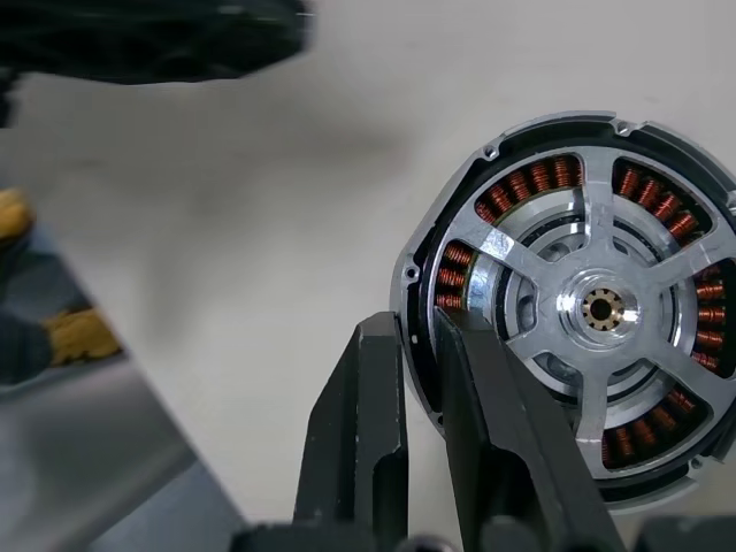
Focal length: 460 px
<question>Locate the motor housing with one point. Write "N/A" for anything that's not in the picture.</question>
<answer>x=460, y=194</answer>
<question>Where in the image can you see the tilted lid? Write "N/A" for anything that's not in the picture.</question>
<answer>N/A</answer>
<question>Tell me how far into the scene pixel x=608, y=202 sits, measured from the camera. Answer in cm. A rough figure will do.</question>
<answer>9 centimeters</answer>
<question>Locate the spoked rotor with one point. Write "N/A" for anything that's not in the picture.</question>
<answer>x=597, y=305</answer>
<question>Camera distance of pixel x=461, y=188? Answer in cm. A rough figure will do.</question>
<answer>10 centimeters</answer>
